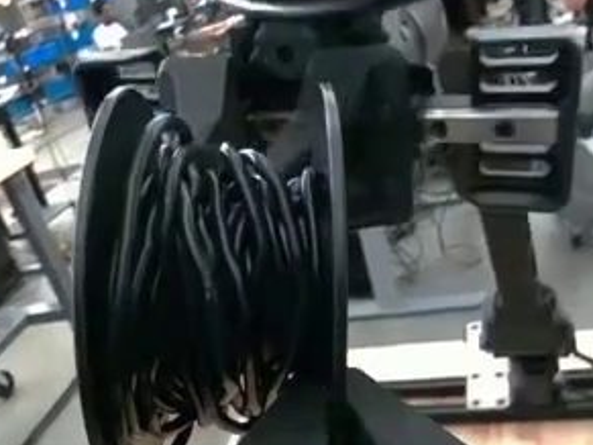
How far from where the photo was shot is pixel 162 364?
10.8cm

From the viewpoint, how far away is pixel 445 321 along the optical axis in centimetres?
244.3

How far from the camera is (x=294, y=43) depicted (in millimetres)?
227

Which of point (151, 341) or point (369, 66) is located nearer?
point (151, 341)

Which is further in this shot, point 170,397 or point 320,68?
point 320,68

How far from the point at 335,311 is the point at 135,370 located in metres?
0.034

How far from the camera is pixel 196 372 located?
108mm

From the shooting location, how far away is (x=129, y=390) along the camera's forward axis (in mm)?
105

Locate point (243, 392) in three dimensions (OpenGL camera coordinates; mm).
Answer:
(-9, -29, -109)

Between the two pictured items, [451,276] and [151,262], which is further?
[451,276]

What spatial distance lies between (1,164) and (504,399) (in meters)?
1.843

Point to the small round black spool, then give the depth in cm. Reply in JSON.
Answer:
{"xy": [208, 278], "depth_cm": 10.6}

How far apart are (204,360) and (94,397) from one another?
18 mm

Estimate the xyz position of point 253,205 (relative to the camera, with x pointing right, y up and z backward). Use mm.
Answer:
(-7, 3, -112)

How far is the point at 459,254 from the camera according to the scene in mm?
2893

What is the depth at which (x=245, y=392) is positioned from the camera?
0.358 ft

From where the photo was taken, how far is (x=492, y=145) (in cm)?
22.2

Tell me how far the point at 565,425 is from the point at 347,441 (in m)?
0.786
